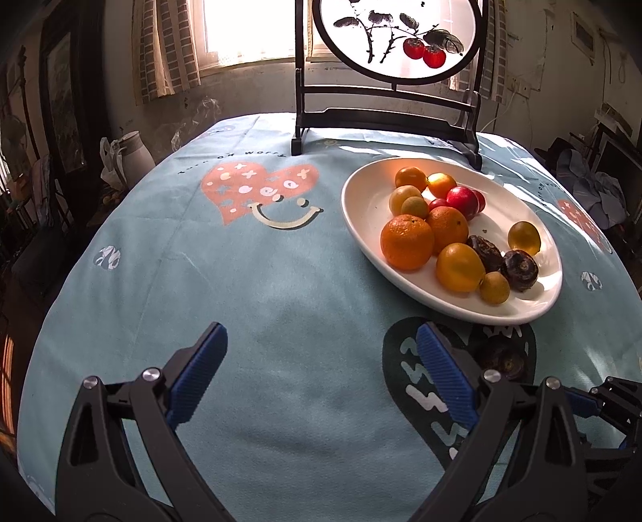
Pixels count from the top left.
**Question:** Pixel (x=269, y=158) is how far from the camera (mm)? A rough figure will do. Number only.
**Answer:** 359

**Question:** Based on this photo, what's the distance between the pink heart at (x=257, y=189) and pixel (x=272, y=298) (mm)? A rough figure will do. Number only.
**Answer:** 160

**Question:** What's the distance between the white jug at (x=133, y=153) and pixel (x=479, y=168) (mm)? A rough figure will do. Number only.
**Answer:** 1021

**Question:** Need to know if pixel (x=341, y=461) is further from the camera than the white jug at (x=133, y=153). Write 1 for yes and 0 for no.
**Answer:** 0

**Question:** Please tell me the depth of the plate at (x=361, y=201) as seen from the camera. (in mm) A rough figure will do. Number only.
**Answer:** 256

